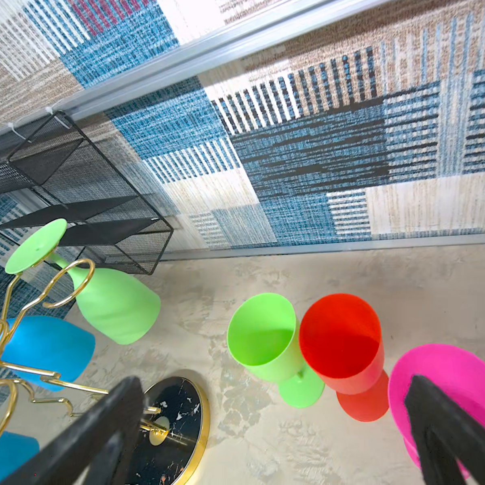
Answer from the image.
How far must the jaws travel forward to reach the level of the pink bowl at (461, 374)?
Approx. 10.0 cm.
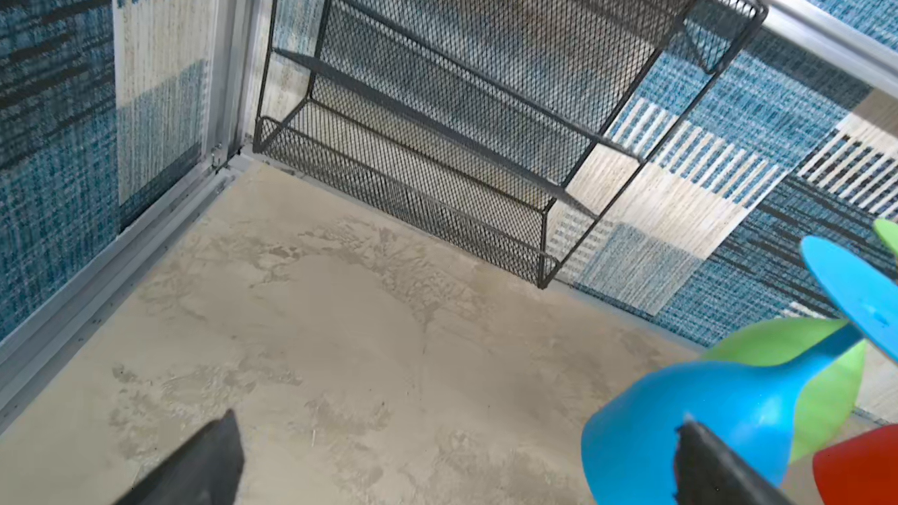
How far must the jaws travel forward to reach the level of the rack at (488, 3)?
Approx. 44.3 cm.
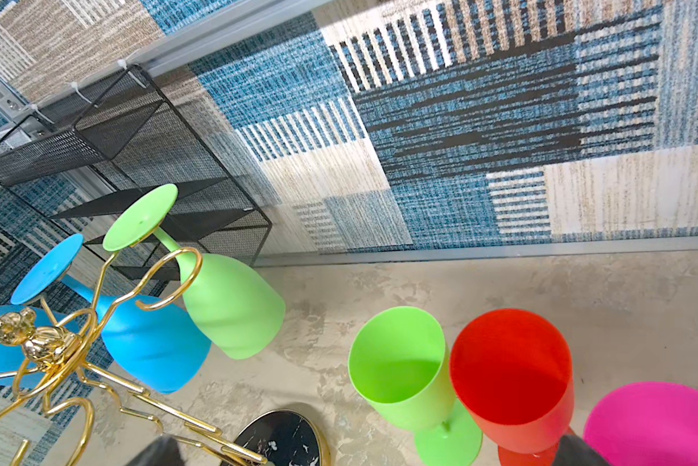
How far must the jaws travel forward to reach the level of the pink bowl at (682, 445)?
Approx. 9.8 cm.
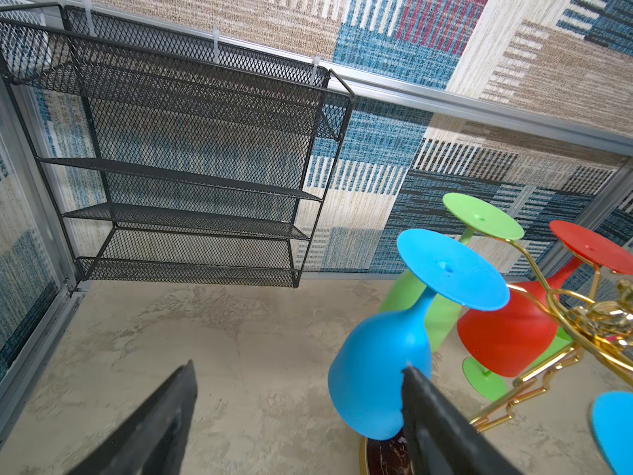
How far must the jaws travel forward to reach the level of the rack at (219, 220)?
Approx. 38.7 cm.
